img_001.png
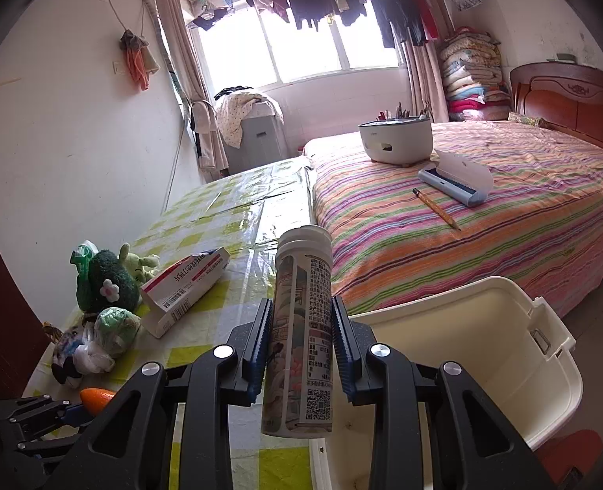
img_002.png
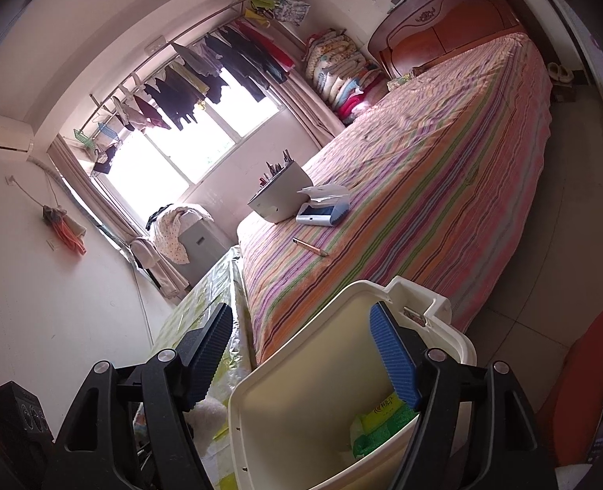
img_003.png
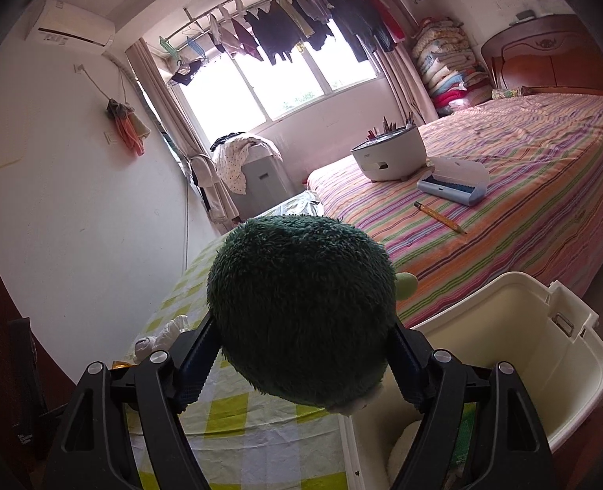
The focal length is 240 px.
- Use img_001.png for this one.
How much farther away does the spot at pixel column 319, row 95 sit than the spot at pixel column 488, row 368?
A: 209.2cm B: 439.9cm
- A
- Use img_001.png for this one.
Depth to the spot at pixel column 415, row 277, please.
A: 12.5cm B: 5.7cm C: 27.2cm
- C
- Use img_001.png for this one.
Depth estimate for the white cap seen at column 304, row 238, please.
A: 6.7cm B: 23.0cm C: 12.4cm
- C
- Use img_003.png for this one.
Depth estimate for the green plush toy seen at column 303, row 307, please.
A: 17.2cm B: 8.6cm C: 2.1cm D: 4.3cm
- B
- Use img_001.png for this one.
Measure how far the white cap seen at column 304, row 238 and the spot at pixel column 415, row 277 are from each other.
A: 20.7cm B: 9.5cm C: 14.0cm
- A
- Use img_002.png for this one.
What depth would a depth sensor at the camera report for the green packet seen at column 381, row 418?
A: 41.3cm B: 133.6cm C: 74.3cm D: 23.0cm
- D
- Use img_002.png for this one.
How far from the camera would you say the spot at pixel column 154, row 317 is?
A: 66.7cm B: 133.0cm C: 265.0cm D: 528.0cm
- B
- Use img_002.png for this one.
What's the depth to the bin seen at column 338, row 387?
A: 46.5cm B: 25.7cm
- B
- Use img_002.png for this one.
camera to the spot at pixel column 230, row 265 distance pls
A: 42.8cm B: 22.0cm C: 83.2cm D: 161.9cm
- C
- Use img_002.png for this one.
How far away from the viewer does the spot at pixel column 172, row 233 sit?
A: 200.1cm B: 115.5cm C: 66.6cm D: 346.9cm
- A
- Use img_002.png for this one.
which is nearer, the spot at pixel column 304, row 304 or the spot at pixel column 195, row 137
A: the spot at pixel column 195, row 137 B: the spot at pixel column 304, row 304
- B
